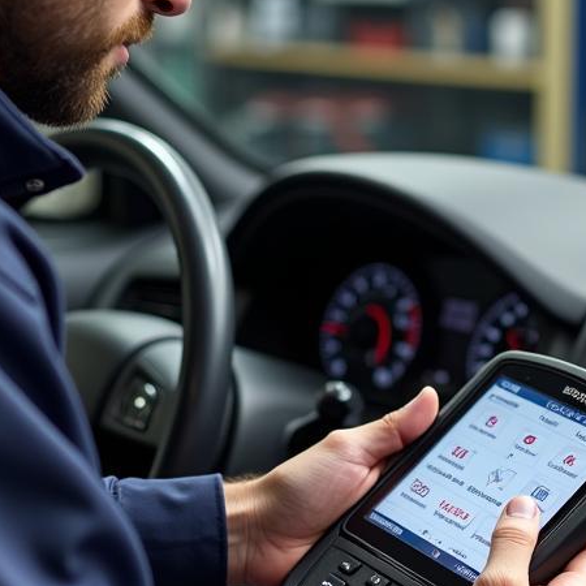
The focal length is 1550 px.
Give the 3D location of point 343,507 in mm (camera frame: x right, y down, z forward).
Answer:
(39, 166, 1203)

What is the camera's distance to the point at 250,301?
2.01 meters

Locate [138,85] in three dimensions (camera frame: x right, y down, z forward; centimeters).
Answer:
(-23, -31, 231)

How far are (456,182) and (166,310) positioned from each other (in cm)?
46

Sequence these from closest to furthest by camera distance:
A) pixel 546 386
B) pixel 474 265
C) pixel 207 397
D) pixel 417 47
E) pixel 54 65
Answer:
pixel 54 65 < pixel 546 386 < pixel 207 397 < pixel 474 265 < pixel 417 47

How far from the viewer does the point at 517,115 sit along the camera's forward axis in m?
7.13

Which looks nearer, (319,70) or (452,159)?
(452,159)

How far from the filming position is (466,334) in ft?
5.87

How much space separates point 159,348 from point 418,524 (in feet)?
2.14

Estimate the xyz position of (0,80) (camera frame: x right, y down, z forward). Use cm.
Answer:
(-17, -13, 92)

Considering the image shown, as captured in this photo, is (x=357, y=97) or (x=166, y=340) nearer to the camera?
(x=166, y=340)

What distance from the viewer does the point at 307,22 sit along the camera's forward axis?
28.2 ft

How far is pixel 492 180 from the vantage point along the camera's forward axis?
1.79 m

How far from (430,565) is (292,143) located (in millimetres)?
7349

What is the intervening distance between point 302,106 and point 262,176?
6123 mm

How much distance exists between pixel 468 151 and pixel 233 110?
1.86m

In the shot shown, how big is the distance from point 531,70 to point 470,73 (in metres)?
0.39

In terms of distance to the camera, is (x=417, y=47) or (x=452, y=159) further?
(x=417, y=47)

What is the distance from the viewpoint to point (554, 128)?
5961mm

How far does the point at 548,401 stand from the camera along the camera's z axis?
1173mm

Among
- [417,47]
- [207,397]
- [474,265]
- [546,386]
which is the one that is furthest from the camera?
[417,47]

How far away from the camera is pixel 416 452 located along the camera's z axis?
3.95ft

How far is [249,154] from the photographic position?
2.39 meters
